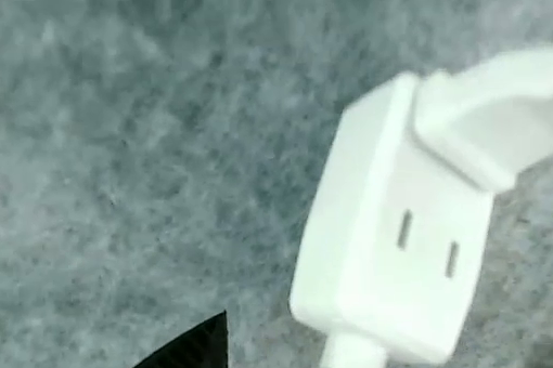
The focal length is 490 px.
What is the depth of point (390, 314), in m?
0.087
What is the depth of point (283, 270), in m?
0.125
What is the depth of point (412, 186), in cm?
8.8
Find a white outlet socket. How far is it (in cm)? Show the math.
Position in the image: (391, 253)
Edge pixels: (313, 205), (481, 258)
Size in pixels = sqrt((481 - 313)^2 + (258 - 205)^2) = 176 px
Real size: about 3.4 cm
Distance = focal length * real size / size in pixels = 490 * 3.4 / 176 = 9.5 cm
